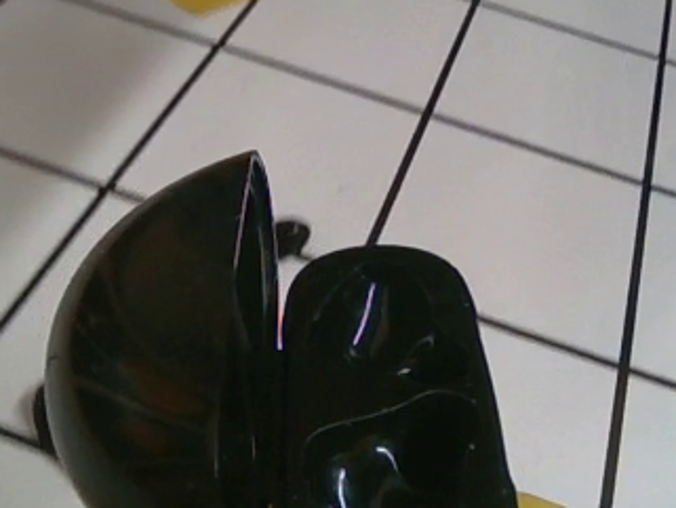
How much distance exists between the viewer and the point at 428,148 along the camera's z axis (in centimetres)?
35.2

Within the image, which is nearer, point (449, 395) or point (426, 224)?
point (449, 395)

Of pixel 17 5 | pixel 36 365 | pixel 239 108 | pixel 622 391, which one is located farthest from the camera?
pixel 17 5

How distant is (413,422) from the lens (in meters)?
0.08

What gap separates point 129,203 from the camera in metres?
0.31

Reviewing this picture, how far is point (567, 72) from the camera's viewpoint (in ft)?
1.31

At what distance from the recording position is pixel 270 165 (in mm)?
334

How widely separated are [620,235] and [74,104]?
22.8 centimetres

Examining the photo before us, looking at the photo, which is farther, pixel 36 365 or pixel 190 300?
pixel 36 365

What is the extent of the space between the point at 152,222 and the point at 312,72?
310mm

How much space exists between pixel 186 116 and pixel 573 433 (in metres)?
0.20

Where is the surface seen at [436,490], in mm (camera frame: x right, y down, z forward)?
(9, 21, 73)

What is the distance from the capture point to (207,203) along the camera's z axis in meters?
0.08

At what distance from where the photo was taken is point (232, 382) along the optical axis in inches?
2.58

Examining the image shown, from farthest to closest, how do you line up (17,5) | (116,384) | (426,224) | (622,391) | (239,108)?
(17,5)
(239,108)
(426,224)
(622,391)
(116,384)

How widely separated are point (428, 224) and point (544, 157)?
0.234ft

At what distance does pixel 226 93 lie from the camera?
35.9 cm

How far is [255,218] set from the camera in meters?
0.08

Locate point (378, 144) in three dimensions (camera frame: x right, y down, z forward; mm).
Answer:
(17, -46, 350)

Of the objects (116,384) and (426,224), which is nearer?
(116,384)

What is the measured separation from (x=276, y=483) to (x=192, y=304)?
0.02 m

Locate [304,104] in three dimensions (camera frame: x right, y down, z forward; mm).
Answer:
(-14, -65, 360)

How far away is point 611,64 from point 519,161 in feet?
0.32
